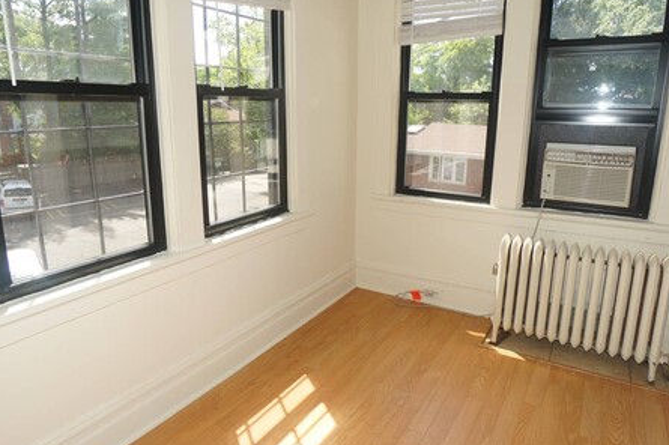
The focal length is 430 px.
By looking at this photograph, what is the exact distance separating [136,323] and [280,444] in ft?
2.82

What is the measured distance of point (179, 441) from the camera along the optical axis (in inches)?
80.7

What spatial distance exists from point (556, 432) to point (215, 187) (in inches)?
83.7

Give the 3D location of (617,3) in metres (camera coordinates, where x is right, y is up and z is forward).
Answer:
(1.69, 1.31, 2.52)

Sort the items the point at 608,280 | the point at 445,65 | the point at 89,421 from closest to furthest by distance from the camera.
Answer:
the point at 89,421
the point at 608,280
the point at 445,65

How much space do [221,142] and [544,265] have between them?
2.04 metres

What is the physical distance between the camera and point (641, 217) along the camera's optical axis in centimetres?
267

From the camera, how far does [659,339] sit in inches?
93.9

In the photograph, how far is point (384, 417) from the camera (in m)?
2.22

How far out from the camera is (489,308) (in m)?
3.19

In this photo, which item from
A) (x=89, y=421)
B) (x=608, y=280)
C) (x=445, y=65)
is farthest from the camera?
(x=445, y=65)

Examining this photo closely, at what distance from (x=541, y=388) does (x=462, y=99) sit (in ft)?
6.31

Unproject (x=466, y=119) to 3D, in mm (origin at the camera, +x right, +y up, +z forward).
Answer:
(956, 746, 3089)

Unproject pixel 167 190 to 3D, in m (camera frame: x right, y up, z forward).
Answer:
(-0.79, 0.16, 2.06)

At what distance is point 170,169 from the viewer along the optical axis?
2.04 metres

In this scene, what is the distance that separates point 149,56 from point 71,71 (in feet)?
1.11

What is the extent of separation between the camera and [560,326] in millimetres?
2652

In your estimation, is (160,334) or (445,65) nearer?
(160,334)

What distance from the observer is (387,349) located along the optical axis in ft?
9.26

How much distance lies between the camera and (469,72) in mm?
3009

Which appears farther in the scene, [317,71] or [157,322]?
[317,71]

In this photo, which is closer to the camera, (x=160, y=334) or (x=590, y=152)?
(x=160, y=334)

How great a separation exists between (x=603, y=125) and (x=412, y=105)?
1276 millimetres
